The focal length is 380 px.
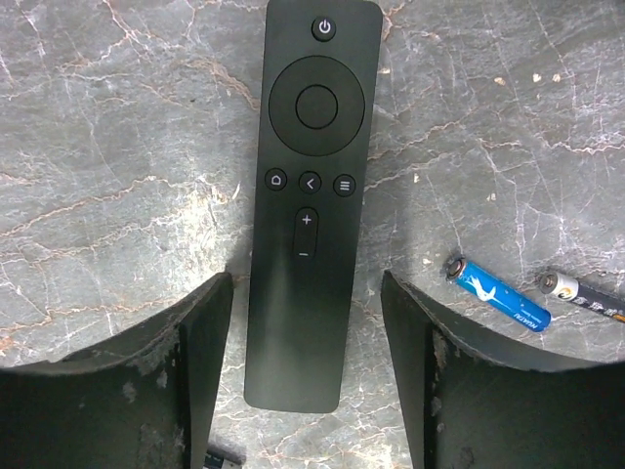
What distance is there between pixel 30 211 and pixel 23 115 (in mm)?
36

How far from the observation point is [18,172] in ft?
0.476

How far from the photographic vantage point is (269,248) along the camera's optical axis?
13.7cm

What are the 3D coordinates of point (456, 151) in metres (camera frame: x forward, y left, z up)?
(0.142, -0.055, 0.031)

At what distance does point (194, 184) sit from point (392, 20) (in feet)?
0.304

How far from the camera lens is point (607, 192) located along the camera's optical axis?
0.145m

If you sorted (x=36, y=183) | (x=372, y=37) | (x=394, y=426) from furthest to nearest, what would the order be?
(x=394, y=426)
(x=36, y=183)
(x=372, y=37)

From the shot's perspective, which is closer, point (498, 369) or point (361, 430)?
point (498, 369)

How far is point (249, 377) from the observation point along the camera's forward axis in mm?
150

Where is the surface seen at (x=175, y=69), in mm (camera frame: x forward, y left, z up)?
(137, 49, 60)

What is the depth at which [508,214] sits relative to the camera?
0.482ft

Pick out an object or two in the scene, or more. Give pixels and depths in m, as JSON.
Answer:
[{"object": "remote control", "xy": [308, 195], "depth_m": 0.133}, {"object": "blue battery", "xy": [499, 293], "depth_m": 0.143}]

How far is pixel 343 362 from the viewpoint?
14.8 cm

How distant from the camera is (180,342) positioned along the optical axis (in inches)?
3.63

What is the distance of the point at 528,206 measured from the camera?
5.76 inches

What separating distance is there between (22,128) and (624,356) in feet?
0.843

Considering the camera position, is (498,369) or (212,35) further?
(212,35)

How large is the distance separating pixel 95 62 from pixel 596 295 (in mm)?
205
